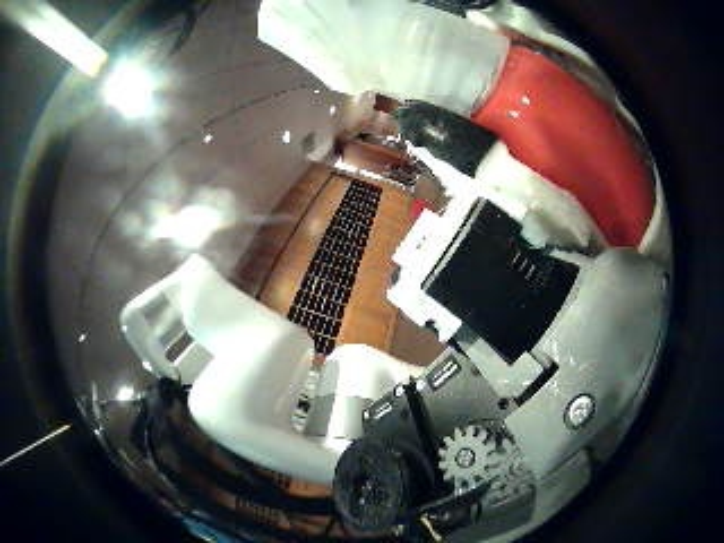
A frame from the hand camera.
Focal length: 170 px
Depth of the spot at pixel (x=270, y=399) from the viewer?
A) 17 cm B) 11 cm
B)
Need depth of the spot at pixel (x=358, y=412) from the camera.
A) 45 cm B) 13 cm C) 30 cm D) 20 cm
B)
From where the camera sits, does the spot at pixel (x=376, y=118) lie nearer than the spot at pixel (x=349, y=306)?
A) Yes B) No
B)
